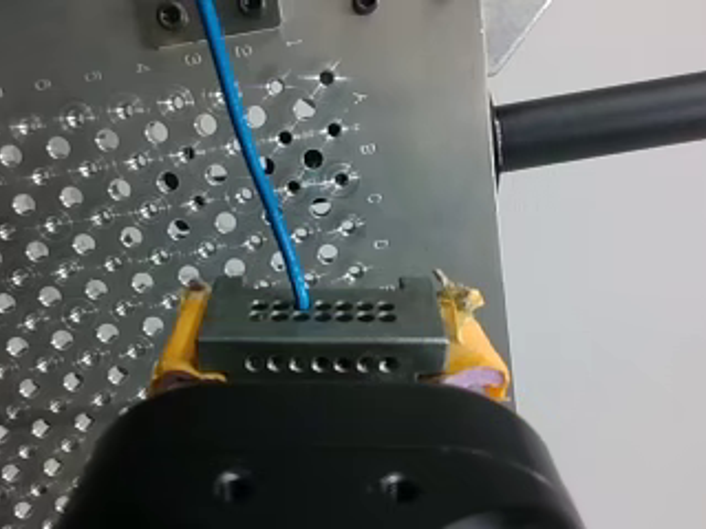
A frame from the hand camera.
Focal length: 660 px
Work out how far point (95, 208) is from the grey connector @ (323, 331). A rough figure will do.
roughly 18 cm

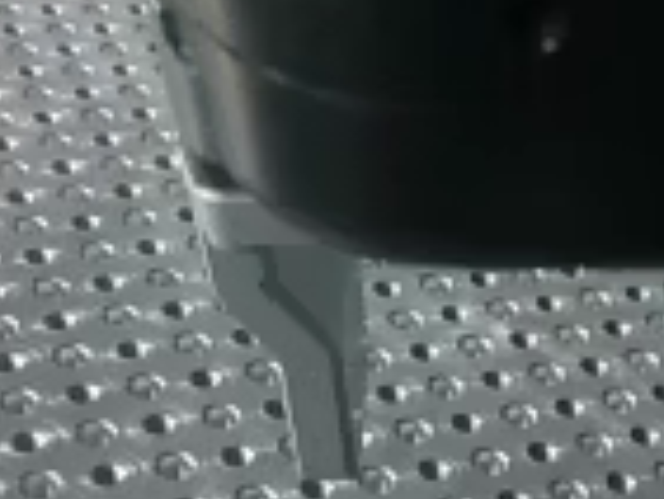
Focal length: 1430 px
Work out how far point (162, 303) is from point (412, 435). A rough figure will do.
roughly 7 cm

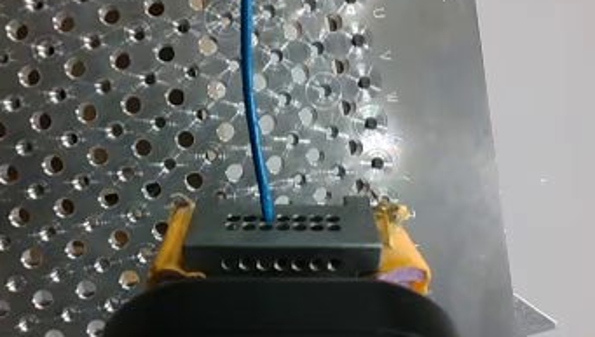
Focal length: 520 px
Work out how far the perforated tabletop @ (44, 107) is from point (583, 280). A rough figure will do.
roughly 30 cm

